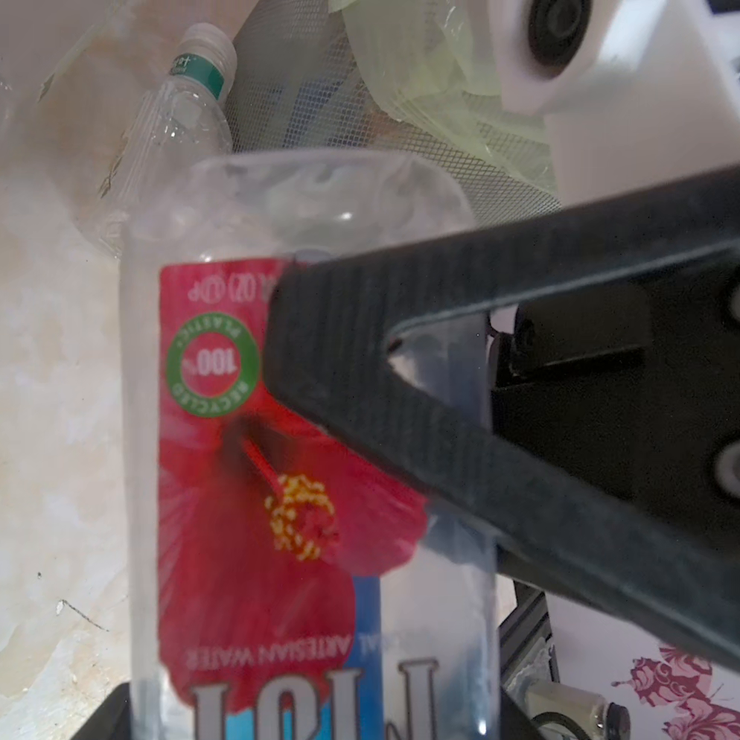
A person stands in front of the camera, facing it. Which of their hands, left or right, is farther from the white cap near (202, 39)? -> left
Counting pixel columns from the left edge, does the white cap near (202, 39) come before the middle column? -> yes
